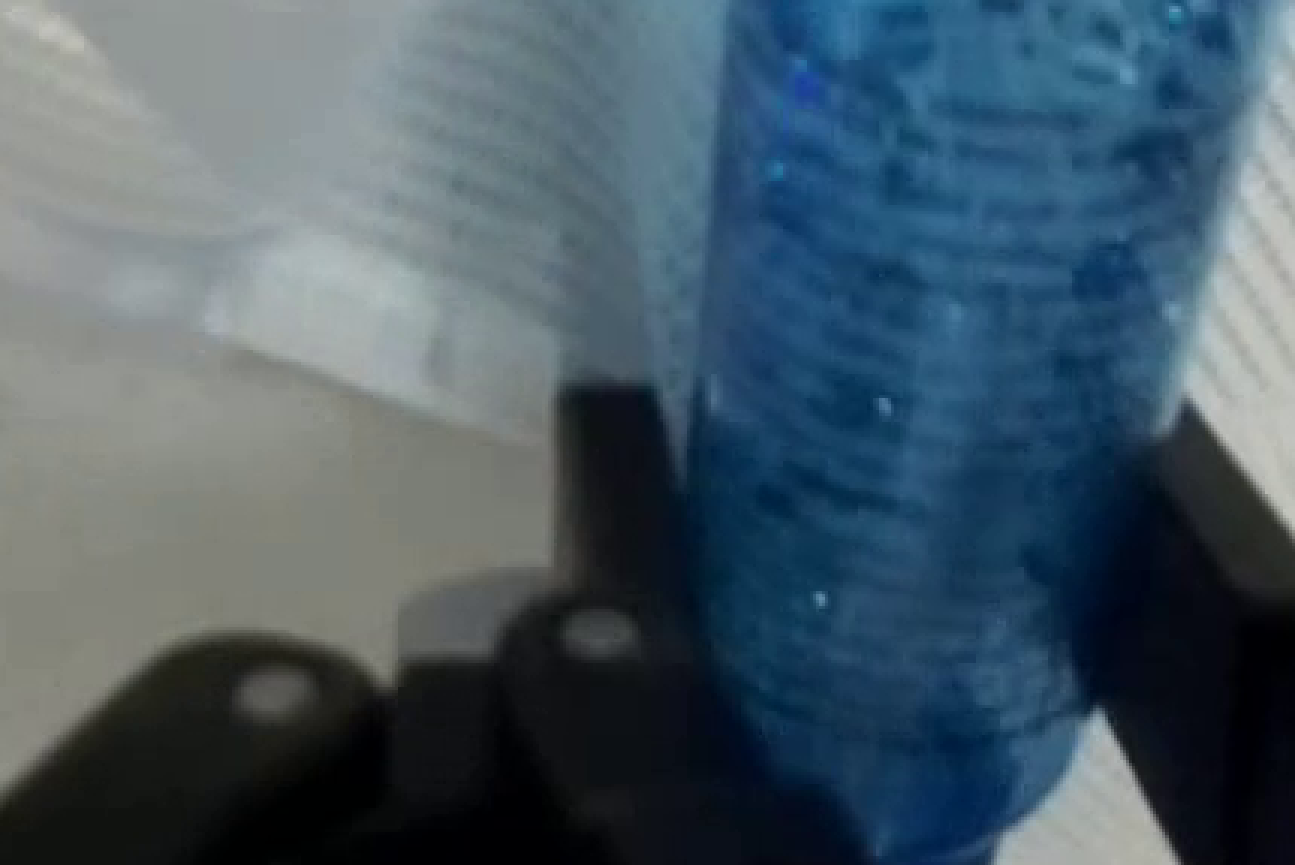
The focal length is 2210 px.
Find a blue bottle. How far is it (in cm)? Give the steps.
Position in the image: (983, 206)
Opposite edges: (711, 201), (1189, 328)
Apparent span = √((1189 - 711)² + (328 - 201)²) = 495 px
Physical span ≈ 3.0 cm
Distance = focal length · physical span / apparent span = 2210 · 3.0 / 495 = 13.4 cm
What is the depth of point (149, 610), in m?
0.18
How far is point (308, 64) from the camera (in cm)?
15.2
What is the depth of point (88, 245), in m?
0.16
